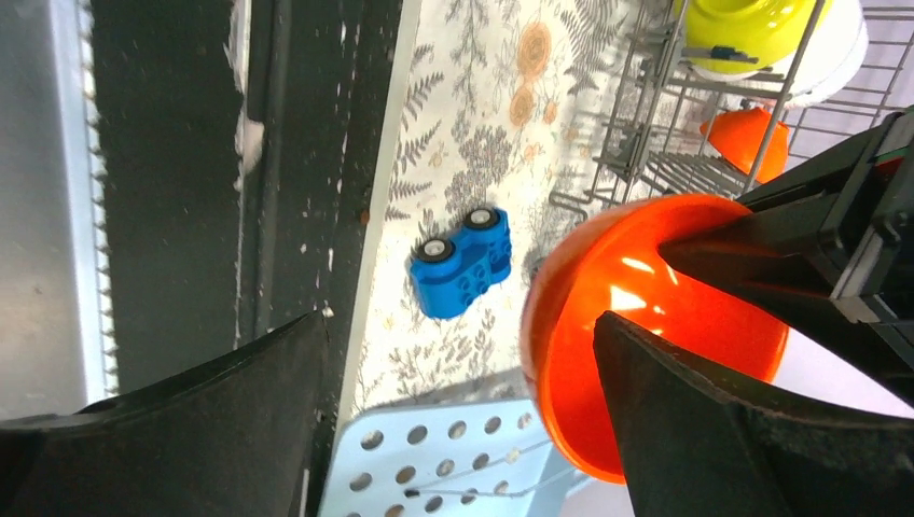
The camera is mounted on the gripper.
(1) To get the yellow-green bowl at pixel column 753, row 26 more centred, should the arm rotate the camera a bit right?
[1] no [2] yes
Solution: [2] yes
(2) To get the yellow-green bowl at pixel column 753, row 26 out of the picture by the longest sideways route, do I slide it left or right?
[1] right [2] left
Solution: [2] left
